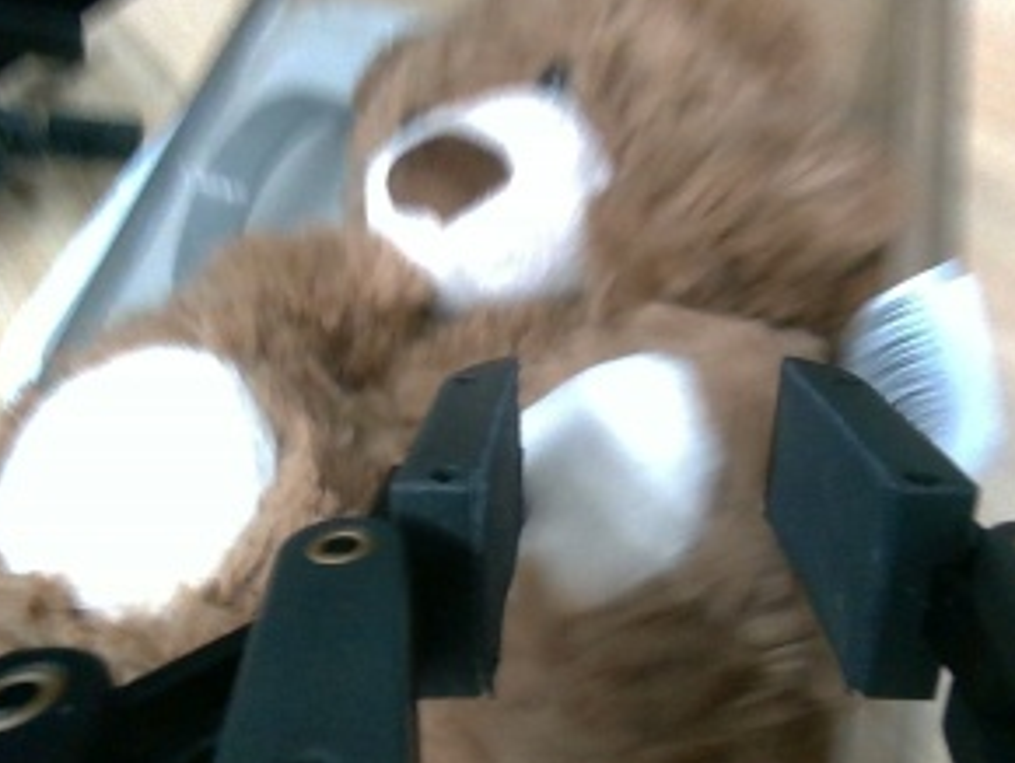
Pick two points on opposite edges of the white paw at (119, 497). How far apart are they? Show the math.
Actual size ≈ 4.7 cm
Edges: (67, 577), (213, 359)
Apparent size = √((213 − 67)² + (577 − 359)²) = 262 px
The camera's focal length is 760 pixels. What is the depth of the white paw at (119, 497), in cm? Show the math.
Depth = focal length × actual size ÷ apparent size = 760 × 4.7 ÷ 262 = 13.6 cm
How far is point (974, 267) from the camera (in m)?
0.263
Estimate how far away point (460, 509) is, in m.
0.072
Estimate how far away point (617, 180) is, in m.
0.162
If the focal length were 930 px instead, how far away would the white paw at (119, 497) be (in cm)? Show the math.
Depth = focal length × actual size ÷ apparent size = 930 × 4.7 ÷ 262 = 16.7 cm
